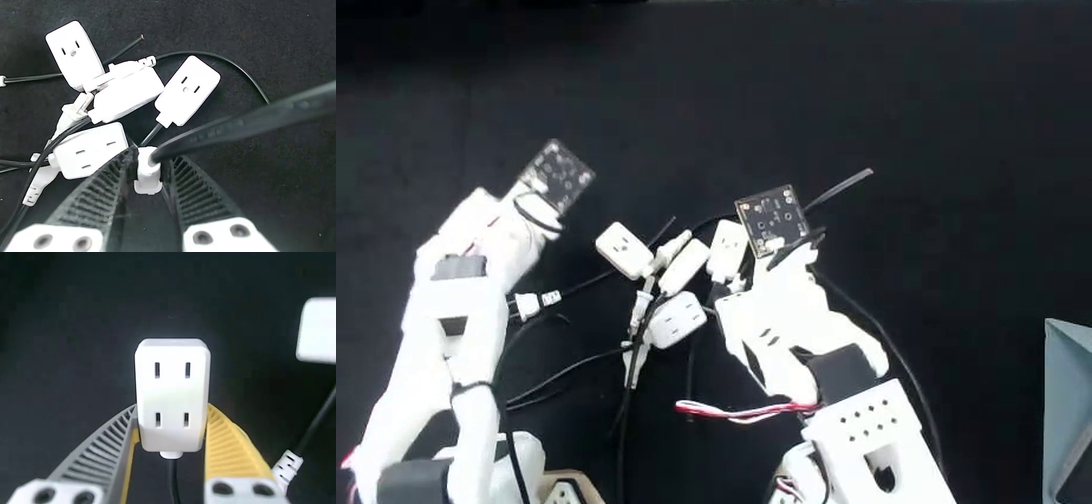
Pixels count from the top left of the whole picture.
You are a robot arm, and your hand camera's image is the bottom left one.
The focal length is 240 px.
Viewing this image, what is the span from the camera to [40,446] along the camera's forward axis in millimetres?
249

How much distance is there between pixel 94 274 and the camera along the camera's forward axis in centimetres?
23.0

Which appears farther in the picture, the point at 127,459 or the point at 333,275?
the point at 333,275

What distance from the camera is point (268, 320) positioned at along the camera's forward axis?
15.0 centimetres

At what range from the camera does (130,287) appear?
207mm

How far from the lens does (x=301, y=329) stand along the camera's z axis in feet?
0.393

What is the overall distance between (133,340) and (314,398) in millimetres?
135

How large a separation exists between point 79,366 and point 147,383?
14.8 cm

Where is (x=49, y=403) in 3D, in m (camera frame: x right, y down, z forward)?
(-0.116, 0.030, 0.247)

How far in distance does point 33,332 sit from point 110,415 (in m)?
0.145

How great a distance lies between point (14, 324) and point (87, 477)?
0.278 metres

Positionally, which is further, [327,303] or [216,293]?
[216,293]

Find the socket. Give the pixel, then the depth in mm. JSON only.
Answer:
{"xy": [172, 394], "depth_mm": 103}

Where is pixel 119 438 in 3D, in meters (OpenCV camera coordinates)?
(-0.018, 0.027, 0.099)

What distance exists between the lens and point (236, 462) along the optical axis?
0.087m

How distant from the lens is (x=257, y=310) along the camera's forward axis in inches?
6.04

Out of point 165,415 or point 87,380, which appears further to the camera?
point 87,380

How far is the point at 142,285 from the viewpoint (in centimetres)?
20.0
